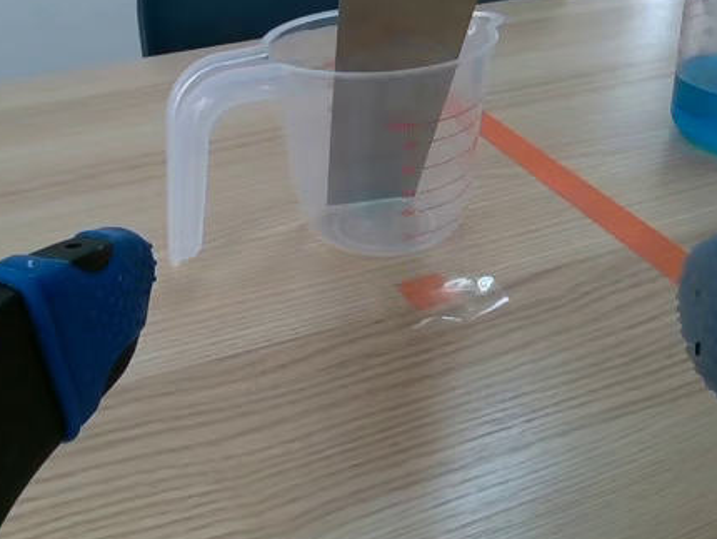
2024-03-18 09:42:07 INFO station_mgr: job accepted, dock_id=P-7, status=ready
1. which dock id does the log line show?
the dock id is P-7.
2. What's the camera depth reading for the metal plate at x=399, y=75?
It's about 221 mm away.
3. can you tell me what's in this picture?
a clear plastic measuring jug with a flat grey piece standing in it sits on a wood-grain table, with an orange strip, a small bit of clear and orange plastic, and a container of blue liquid nearby.
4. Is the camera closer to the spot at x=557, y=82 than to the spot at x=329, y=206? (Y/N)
N
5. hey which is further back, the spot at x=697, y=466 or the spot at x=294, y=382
It's the spot at x=294, y=382.
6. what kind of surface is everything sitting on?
it's all on a light tabletop with a wood grain look.
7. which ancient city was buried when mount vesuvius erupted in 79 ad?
pompeii (herculaneum was buried too)
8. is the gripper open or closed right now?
it's open
